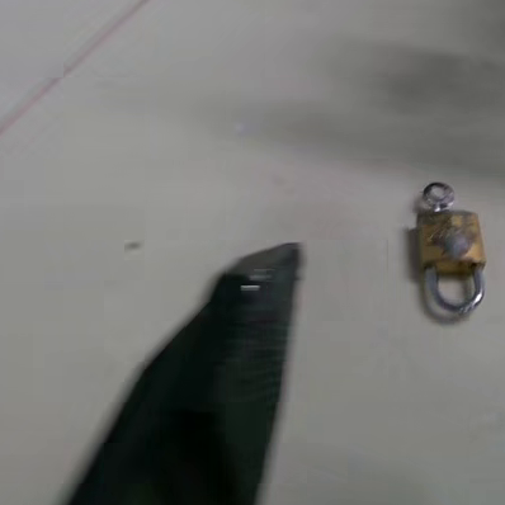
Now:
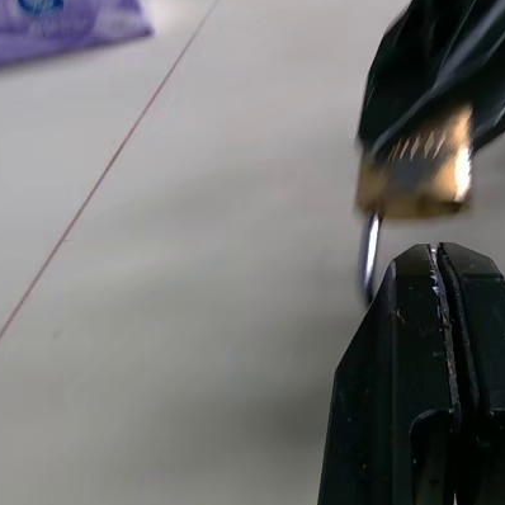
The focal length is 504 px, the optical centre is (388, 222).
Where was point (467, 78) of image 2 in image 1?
moved
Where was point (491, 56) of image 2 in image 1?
moved
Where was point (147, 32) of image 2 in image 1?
out of view
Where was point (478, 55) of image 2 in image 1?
moved
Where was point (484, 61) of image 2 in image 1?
moved
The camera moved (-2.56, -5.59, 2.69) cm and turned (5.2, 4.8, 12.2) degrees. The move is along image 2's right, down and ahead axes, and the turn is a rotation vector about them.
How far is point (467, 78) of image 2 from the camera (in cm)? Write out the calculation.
In image 1: it moved, so can't triangulate
Depth by eye ≈ 9.2 cm
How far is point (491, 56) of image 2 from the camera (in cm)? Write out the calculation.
In image 1: it moved, so can't triangulate
Depth by eye ≈ 9.3 cm
